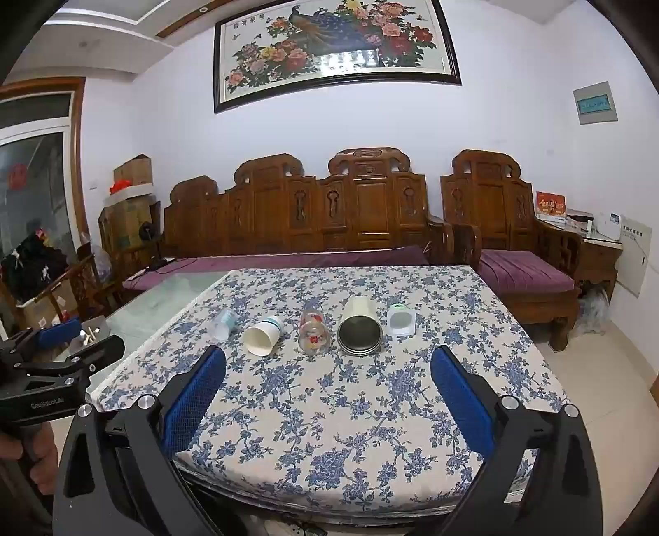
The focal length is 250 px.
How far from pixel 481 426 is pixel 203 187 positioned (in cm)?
212.1

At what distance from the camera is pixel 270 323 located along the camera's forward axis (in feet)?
1.755

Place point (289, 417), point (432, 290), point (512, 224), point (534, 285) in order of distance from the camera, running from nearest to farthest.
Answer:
point (289, 417), point (432, 290), point (534, 285), point (512, 224)

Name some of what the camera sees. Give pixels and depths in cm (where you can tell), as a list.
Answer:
- cream steel-lined tumbler [359,328]: 49.8 cm
- armchair [515,248]: 132.0 cm
- clear plastic cup [225,324]
- small white cup [400,320]: 52.8 cm
- white paper cup [262,336]: 49.9 cm

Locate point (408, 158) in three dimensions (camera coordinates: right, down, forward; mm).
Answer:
(513, -763, 1431)

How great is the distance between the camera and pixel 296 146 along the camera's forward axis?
154.6 cm

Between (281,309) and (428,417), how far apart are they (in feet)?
1.581

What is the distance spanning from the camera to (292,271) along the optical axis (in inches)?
38.70

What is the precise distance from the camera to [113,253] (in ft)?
4.728

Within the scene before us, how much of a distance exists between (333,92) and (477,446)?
1834 mm

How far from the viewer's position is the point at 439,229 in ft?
3.481

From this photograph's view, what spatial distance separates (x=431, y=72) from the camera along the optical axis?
1163 mm

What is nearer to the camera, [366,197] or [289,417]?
[289,417]

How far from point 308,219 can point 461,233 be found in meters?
0.956

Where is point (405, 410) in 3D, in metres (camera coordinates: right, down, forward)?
(0.122, 0.208, 0.347)

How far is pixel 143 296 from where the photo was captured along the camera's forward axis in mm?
882

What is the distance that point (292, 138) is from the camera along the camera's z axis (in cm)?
153.2

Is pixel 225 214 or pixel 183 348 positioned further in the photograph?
pixel 225 214
